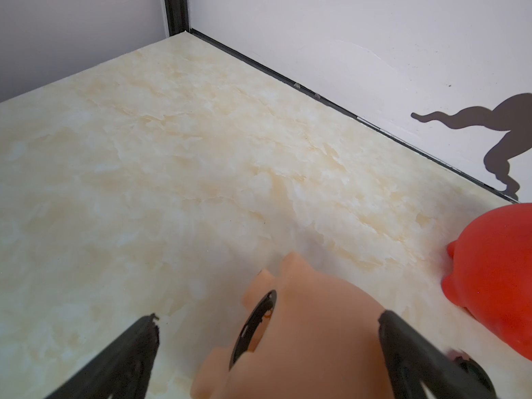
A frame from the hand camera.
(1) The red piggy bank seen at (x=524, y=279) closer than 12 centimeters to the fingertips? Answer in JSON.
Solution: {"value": false}
